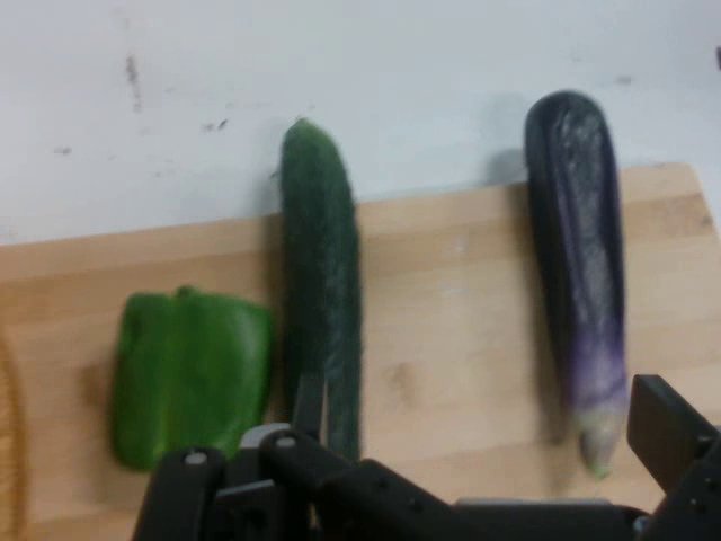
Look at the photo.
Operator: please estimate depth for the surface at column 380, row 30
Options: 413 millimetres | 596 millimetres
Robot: 413 millimetres
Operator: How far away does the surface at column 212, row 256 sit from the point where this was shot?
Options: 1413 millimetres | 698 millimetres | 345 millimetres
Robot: 345 millimetres
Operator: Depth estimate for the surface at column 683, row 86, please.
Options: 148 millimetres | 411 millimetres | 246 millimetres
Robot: 411 millimetres
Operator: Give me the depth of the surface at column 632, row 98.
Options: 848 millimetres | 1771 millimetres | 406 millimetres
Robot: 406 millimetres
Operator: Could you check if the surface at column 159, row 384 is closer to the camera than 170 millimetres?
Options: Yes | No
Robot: No
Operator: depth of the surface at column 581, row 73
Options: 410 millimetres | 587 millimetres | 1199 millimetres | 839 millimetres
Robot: 410 millimetres
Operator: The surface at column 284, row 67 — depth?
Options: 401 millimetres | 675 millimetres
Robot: 401 millimetres
